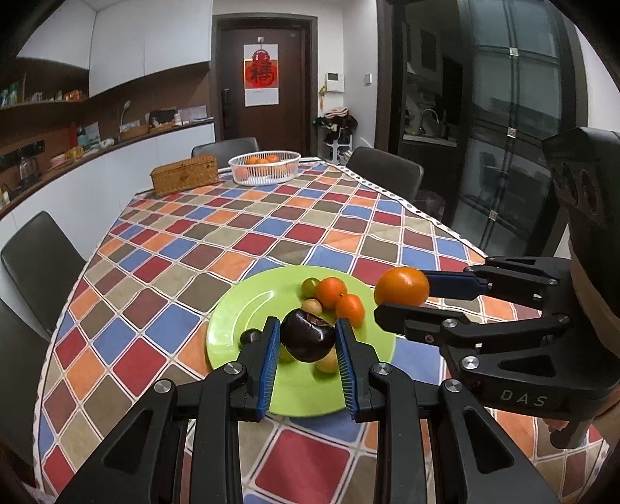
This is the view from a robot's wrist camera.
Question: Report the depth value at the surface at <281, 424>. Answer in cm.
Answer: 19.0cm.

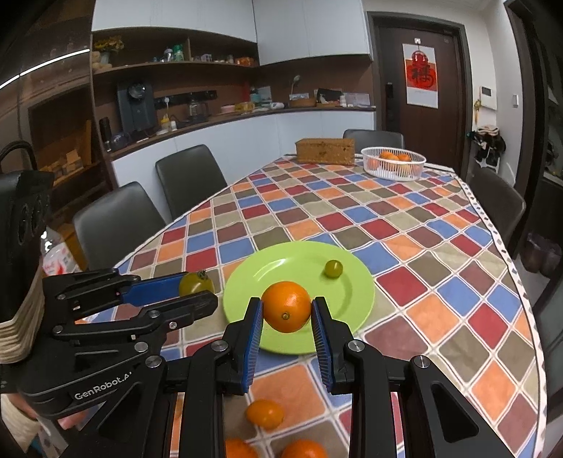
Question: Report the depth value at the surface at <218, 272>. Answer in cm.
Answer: 39.1cm.

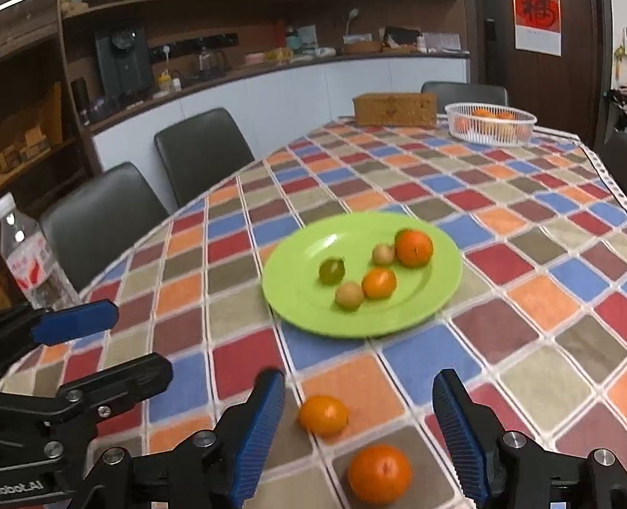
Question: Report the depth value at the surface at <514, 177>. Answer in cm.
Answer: 54.2cm.

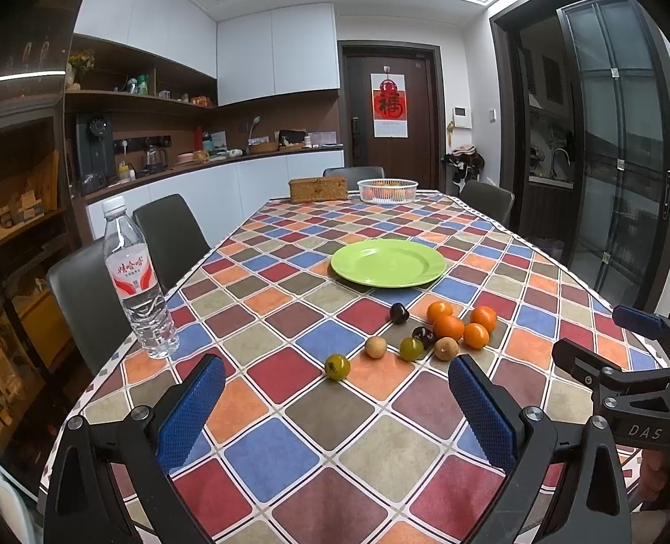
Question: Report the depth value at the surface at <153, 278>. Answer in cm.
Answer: 28.9cm.

